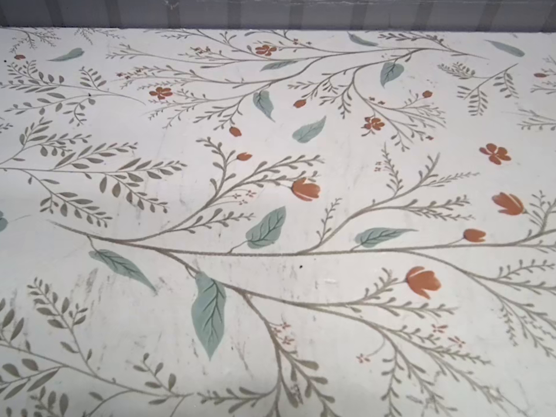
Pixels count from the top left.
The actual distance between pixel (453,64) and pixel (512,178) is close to 0.12 metres.
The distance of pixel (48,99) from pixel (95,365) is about 0.20 metres.
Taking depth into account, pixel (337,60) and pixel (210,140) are 0.13 metres apart.
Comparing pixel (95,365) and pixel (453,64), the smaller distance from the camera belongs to pixel (95,365).
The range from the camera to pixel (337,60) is 0.32 metres.
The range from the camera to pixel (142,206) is 0.21 metres.
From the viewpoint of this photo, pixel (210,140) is 0.25 metres away.
